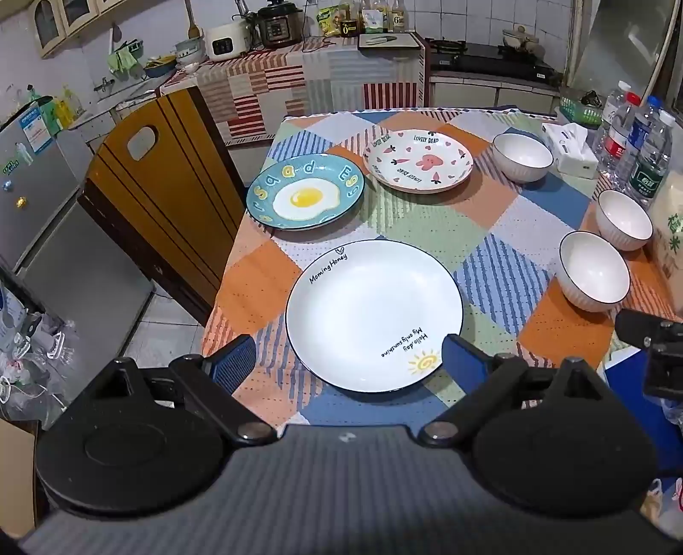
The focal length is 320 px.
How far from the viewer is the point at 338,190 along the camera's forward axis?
53.6cm

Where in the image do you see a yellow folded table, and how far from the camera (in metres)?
(162, 192), 0.575 metres

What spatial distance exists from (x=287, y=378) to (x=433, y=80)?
4.753ft

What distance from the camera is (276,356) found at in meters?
0.366

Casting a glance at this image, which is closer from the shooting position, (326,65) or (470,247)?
(470,247)

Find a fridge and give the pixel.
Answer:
[39,205]

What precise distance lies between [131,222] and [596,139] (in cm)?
100.7

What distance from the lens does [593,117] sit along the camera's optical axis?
0.522 meters

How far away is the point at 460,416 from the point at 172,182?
27.68 inches

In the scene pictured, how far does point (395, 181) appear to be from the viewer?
53.7 cm

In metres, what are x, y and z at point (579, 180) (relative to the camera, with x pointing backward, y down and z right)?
(-0.514, -0.176, 0.487)

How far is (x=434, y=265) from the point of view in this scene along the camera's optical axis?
38.8 cm

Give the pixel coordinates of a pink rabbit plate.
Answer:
(418,159)

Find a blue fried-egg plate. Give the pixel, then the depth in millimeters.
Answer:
[305,192], 542 millimeters

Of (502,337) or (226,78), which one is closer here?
(502,337)

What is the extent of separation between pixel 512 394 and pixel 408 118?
74.5 centimetres

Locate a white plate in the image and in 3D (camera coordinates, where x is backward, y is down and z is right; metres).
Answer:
(375, 315), at (-0.381, 0.061, 0.035)

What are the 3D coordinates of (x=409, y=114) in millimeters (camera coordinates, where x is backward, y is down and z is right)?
(-718, -373, 157)

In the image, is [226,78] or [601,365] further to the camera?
[226,78]

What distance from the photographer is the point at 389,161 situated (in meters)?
0.578

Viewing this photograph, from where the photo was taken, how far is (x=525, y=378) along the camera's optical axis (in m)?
0.085

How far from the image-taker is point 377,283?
40.8cm
